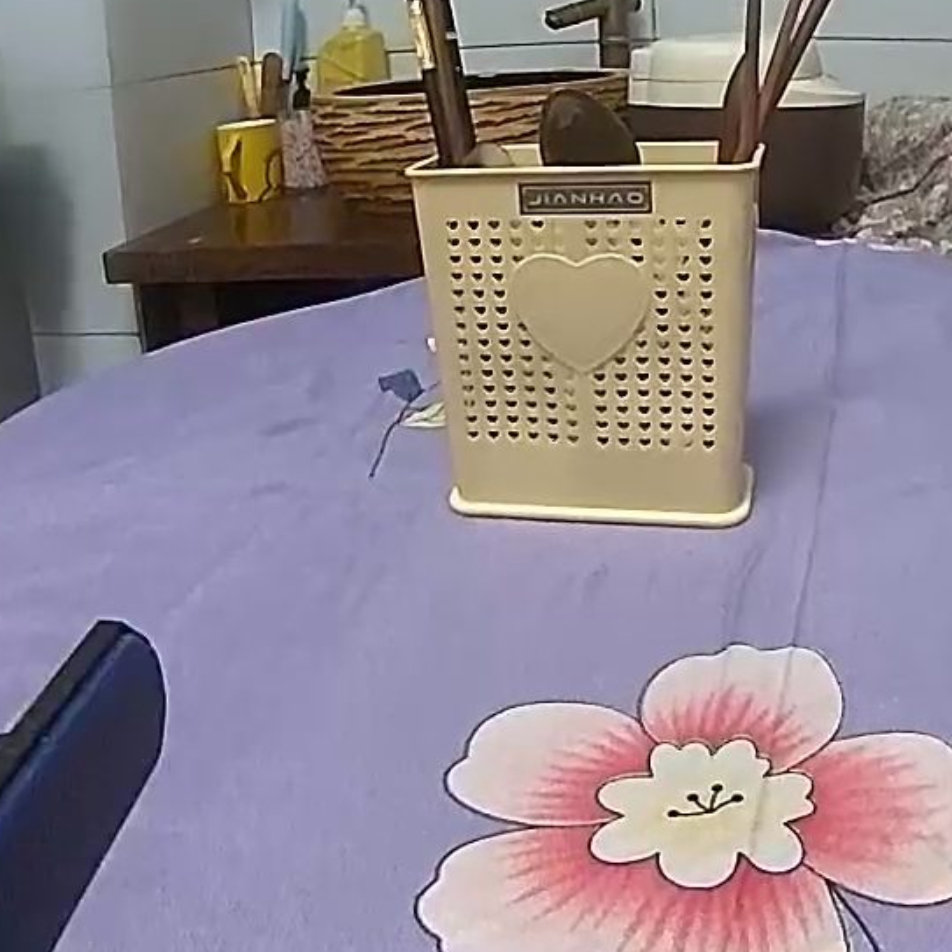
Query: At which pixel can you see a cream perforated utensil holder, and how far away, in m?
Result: [602, 335], 0.43 m
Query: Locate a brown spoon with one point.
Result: [588, 128]
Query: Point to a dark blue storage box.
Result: I can't find the dark blue storage box in this picture.
